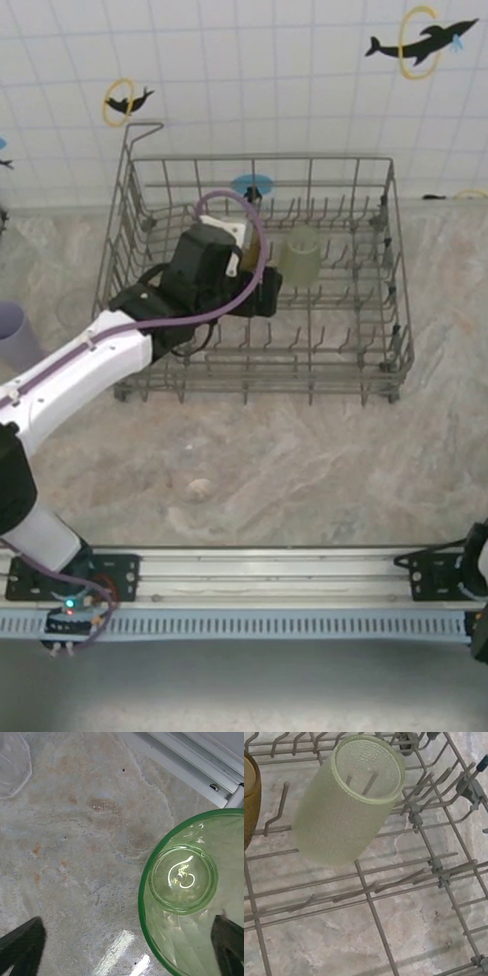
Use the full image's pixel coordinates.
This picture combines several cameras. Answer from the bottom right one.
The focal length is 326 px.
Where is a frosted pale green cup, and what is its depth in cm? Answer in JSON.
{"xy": [348, 798], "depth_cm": 22.9}
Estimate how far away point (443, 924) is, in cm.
36.6
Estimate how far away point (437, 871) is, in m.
0.35
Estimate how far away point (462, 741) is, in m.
0.52
